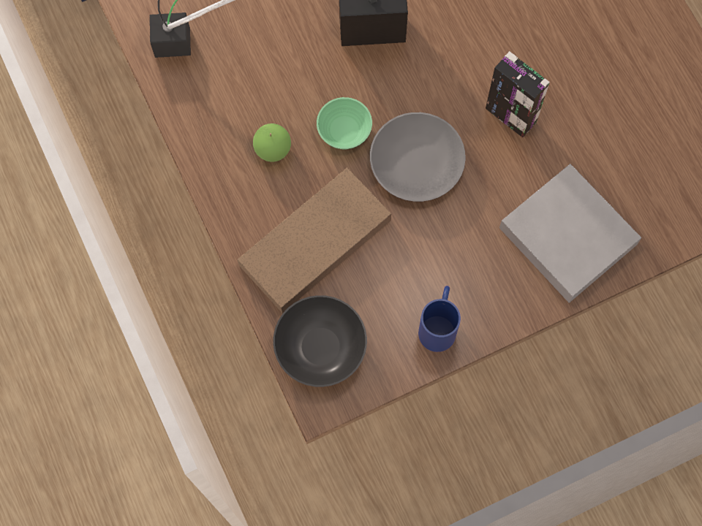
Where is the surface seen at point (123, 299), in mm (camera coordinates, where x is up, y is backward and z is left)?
(-58, -2115, 359)

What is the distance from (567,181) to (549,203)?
53 millimetres

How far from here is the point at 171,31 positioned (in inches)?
95.76

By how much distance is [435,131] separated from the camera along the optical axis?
2425 millimetres

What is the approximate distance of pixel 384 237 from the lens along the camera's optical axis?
2383mm

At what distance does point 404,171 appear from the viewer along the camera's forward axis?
95.08 inches

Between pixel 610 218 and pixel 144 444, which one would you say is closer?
pixel 610 218

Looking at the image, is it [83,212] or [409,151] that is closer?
[83,212]

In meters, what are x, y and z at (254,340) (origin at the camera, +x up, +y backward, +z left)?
(-0.185, -3.168, 0.228)

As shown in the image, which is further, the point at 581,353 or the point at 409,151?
the point at 581,353

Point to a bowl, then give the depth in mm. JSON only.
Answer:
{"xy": [417, 156], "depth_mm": 2423}

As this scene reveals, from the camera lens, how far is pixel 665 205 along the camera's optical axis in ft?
7.865

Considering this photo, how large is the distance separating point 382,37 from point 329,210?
0.354m

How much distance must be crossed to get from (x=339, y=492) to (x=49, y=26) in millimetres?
1397

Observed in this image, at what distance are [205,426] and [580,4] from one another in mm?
1304

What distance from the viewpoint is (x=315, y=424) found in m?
2.287

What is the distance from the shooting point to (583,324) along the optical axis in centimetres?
317.4

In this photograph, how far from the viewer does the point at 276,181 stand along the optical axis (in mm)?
2415
